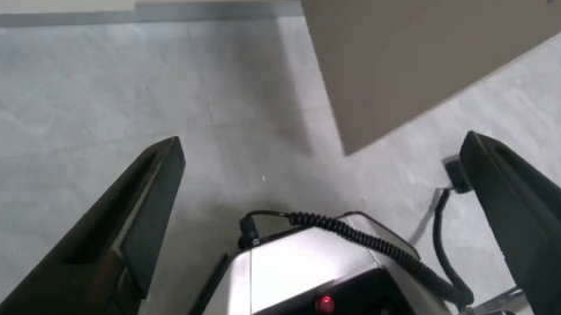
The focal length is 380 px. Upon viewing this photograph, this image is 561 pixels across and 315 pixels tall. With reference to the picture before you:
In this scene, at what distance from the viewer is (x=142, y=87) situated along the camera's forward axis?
80.4 centimetres

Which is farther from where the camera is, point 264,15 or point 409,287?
point 264,15

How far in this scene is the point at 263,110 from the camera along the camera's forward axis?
89.8cm

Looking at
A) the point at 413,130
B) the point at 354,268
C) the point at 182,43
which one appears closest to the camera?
the point at 354,268

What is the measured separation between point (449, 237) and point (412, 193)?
6.18 inches

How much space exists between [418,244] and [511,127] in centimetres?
56.8

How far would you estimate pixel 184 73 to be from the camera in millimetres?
848

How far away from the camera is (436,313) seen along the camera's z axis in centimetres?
60.6

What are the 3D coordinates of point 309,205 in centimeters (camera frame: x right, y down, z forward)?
(6.6, 11.1, 85.3)

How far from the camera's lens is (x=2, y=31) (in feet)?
2.389

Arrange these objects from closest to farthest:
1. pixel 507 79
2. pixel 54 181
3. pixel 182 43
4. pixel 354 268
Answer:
pixel 354 268
pixel 54 181
pixel 182 43
pixel 507 79

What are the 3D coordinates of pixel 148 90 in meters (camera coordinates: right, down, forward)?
(-0.282, -0.142, 0.808)

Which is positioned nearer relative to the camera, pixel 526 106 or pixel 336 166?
pixel 336 166

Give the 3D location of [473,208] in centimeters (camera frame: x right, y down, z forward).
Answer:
(54.3, 14.3, 102.7)

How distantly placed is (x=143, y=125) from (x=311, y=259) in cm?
45.0

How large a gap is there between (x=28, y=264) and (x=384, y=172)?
77.8 centimetres

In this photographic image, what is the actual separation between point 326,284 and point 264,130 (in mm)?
412

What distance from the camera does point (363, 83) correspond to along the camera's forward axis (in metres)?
0.731

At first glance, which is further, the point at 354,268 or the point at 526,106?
the point at 526,106

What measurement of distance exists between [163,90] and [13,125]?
27.9 cm

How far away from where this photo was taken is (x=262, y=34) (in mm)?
949

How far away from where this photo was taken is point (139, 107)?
0.792 m

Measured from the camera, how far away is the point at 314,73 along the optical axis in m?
0.966
